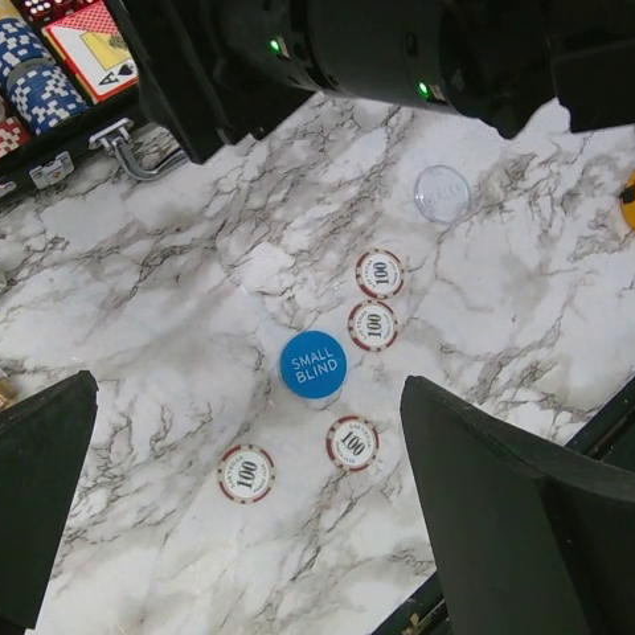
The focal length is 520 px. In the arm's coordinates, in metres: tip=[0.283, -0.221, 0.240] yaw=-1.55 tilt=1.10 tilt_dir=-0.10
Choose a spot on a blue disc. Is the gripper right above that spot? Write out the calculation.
Blue disc: at (314, 364)
Going straight down, the gripper lands at: (190, 415)
Offset right in the picture ≈ 0.089 m
Offset up in the picture ≈ 0.037 m
Picture right, in the arm's axes = (cos(yaw), sin(yaw)) = (cos(-1.55), sin(-1.55)) = (0.021, -1.000)
Picture up, in the arm's axes = (-sin(yaw), cos(yaw)) = (1.000, 0.021)
Move = offset right × picture right + offset up × picture up = 0.089 × (0.021, -1.000) + 0.037 × (1.000, 0.021) = (0.039, -0.088) m
New position = tip + move = (0.283, -0.221) + (0.039, -0.088) = (0.322, -0.309) m
Distance to move = √(0.039² + (-0.088)²) = 0.096 m
Lined up (within 0.02 m)? 0.096 ≥ 0.02, so no
